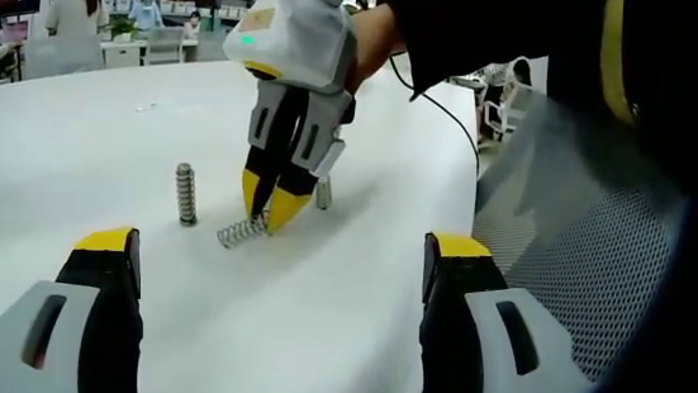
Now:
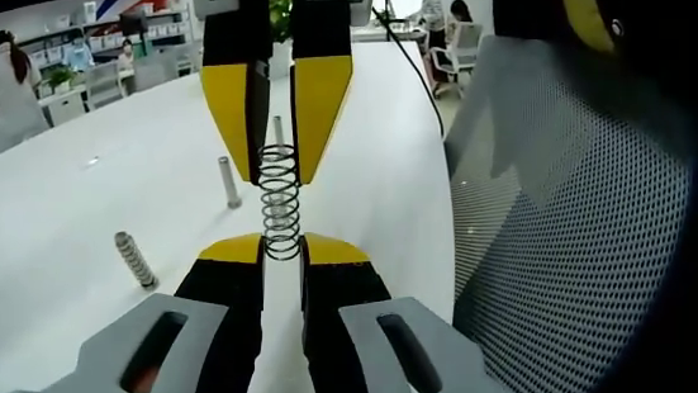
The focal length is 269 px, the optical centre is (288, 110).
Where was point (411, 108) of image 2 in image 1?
[455, 144]
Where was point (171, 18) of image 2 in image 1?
[245, 3]
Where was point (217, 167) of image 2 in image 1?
hidden
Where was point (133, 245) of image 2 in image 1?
[192, 178]
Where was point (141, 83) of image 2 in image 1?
[202, 54]
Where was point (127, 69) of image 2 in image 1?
[190, 38]
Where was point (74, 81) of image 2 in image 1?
[136, 35]
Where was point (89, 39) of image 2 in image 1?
[160, 1]
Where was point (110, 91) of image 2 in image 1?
[169, 54]
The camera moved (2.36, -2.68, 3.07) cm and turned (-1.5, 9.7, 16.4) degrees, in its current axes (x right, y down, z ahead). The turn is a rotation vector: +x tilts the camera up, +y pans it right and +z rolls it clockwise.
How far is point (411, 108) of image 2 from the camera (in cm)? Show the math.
Match in image 1: (455, 144)
Lens distortion: too large to triangulate
Depth: about 49.3 cm
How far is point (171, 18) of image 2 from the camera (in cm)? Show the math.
Match in image 1: (245, 3)
Lens distortion: too large to triangulate
Depth: about 583.6 cm
